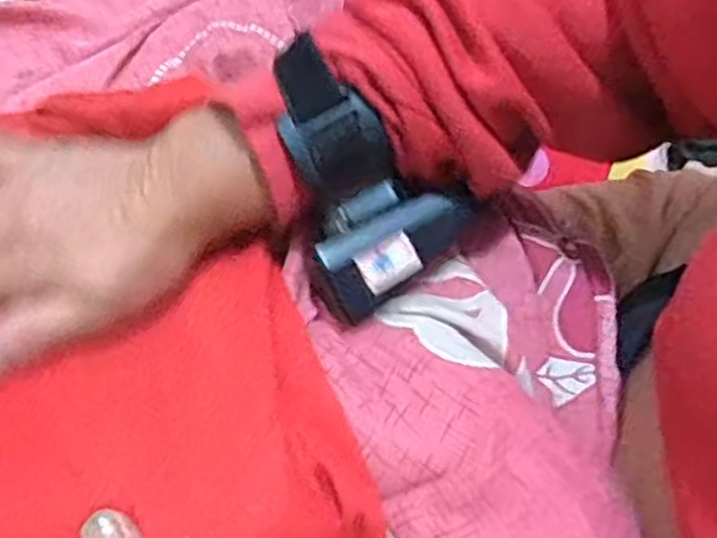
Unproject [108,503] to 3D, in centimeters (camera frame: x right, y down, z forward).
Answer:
(-8.9, 8.3, 26.3)

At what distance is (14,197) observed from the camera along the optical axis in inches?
11.95

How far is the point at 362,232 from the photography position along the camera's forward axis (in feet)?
0.97

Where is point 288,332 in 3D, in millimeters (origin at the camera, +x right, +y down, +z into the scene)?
(-28, 24, 296)

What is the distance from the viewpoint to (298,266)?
0.32 meters

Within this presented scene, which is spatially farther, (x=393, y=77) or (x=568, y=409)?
(x=568, y=409)

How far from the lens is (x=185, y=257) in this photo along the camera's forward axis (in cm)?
29.3

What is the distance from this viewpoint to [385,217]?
30.0 cm

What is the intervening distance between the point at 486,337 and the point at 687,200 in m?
0.15

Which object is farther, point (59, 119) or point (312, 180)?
point (59, 119)

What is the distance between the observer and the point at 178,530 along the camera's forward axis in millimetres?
257

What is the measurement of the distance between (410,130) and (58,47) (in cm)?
24.7

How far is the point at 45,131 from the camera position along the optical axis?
12.72 inches

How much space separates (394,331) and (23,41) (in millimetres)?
277

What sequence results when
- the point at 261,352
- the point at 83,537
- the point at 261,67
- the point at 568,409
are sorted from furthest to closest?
the point at 261,67
the point at 568,409
the point at 261,352
the point at 83,537

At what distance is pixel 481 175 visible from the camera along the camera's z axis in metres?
0.30

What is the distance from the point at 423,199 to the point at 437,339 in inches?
2.15

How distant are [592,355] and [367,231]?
0.346ft

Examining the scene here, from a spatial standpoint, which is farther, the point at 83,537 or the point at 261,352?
the point at 261,352

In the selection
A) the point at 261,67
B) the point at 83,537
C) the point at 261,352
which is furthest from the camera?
the point at 261,67

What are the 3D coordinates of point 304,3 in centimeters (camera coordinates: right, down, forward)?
(-3.1, -14.9, 41.4)

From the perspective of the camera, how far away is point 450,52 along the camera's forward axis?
0.27 metres

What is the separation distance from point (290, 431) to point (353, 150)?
105mm
